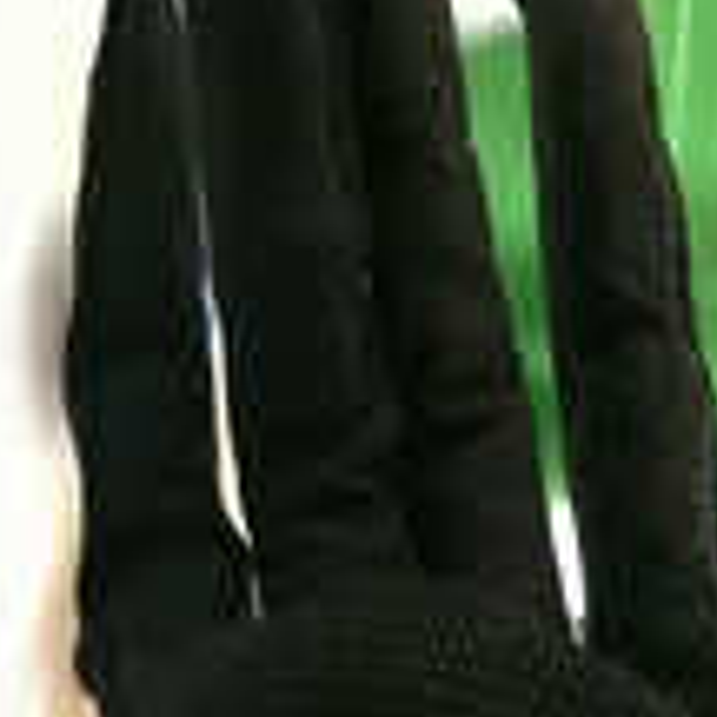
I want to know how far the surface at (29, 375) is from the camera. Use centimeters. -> approx. 23.2 cm
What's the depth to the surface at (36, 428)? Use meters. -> approx. 0.238 m
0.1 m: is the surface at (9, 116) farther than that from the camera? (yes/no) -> yes
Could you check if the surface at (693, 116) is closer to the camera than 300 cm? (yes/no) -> yes
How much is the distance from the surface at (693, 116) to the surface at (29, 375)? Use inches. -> approx. 57.8 in
